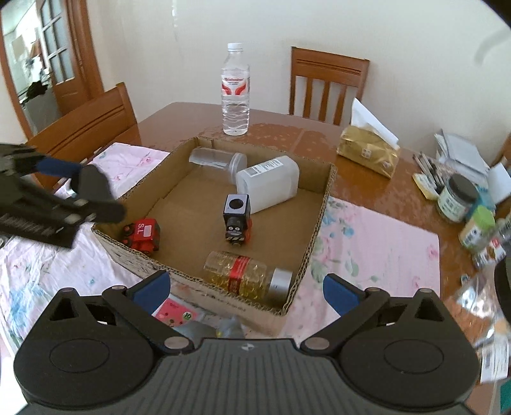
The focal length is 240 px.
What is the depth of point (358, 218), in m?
0.35
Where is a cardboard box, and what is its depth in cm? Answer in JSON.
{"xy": [187, 202], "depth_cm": 36.8}
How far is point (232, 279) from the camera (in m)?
0.23
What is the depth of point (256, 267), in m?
0.24
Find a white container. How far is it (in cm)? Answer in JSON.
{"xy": [270, 182], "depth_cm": 31.5}
